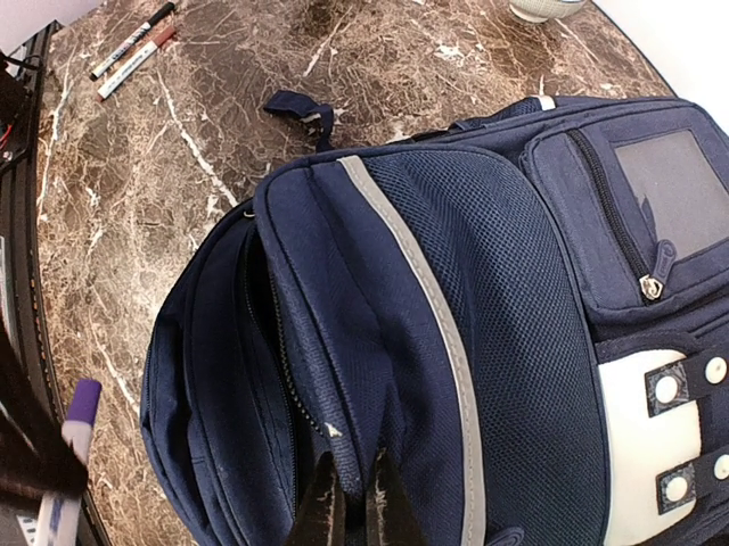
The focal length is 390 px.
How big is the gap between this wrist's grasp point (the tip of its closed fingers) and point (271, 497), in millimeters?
97

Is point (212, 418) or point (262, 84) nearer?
point (212, 418)

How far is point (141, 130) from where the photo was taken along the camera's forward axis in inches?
13.17

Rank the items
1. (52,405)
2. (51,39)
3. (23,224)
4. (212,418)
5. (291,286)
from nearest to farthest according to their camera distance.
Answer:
(291,286) < (212,418) < (52,405) < (23,224) < (51,39)

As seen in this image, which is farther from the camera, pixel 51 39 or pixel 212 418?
pixel 51 39

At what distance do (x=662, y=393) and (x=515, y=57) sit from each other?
0.329m

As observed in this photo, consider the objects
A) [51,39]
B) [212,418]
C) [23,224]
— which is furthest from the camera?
[51,39]

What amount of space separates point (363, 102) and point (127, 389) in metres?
0.315

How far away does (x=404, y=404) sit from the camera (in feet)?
0.387

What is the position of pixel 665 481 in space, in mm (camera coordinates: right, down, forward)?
(173, 116, 147)

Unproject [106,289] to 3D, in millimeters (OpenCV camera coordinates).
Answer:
(-215, 14, 294)

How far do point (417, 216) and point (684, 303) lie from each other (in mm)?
163

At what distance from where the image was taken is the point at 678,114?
192mm

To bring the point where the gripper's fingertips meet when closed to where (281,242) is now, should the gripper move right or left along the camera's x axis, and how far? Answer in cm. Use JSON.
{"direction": "left", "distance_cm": 2.0}

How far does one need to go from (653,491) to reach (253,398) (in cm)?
22.2

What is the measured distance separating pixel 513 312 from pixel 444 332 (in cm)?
5.3

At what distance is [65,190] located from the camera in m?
0.326

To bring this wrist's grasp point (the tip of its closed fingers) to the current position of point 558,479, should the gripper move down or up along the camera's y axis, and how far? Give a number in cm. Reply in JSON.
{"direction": "down", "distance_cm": 4.0}

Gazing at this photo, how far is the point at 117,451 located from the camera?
258 millimetres

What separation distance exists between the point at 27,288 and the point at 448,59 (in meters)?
0.477

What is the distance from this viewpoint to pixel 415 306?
127mm

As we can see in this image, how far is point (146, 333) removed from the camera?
28.2 centimetres

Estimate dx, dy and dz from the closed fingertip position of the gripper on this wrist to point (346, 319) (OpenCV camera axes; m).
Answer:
(-0.002, -0.040, 0.011)

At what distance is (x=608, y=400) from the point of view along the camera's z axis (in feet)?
0.520

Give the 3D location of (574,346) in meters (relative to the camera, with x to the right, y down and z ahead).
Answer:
(0.101, 0.033, 0.157)

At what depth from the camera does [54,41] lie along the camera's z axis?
0.410 m

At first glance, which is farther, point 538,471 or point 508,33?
point 508,33
